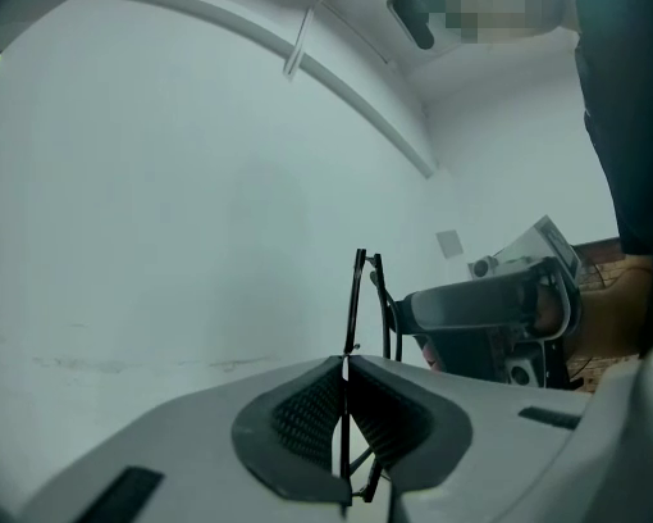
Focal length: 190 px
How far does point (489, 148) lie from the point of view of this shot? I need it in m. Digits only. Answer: 1.182
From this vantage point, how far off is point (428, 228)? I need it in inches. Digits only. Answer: 46.6
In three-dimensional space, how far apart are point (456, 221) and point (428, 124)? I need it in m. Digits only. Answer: 1.167
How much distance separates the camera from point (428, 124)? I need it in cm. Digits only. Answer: 160.8
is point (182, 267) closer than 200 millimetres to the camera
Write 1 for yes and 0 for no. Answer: 0
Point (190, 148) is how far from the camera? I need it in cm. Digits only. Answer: 36.7
